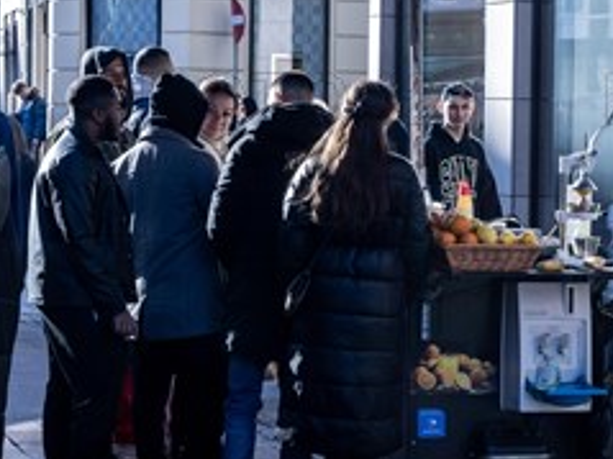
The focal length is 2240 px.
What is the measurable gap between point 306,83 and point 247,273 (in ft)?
4.59

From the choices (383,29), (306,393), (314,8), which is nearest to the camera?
(306,393)

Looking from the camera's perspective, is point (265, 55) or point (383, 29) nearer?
point (383, 29)

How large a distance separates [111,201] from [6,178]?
240 cm

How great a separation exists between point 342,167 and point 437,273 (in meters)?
0.64

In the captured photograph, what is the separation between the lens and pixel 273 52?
100 feet

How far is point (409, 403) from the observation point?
902 centimetres

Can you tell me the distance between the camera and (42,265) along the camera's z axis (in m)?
8.78

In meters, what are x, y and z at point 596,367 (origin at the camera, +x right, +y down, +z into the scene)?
(1.19, 0.57, 9.20)

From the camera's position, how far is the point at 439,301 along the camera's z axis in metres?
9.14

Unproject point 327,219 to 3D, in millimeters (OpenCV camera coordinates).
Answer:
(77, -39, 8424)

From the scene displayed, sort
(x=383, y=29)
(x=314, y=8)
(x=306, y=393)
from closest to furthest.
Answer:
(x=306, y=393) < (x=383, y=29) < (x=314, y=8)

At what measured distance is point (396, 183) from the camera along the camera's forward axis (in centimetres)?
853

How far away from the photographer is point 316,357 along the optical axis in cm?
856

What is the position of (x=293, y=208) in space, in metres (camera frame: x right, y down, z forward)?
(-0.05, -0.08, 8.60)

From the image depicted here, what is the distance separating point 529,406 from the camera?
9.03 metres

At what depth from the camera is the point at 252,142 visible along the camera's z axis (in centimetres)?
899

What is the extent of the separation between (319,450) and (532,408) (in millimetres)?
993

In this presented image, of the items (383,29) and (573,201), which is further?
(383,29)

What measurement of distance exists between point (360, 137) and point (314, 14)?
72.6 ft

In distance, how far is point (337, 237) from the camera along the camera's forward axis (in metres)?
8.50

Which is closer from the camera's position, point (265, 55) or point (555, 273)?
point (555, 273)

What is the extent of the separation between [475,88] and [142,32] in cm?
1362
